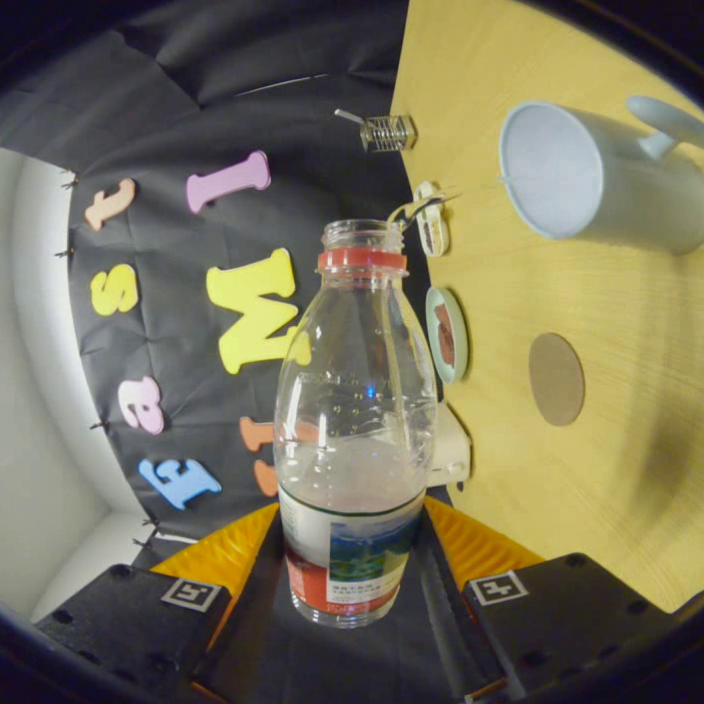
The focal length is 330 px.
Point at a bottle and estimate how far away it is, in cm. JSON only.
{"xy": [355, 419], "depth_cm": 9.5}
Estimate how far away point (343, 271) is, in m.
0.10
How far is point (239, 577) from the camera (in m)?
0.08
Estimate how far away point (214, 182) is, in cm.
81.3
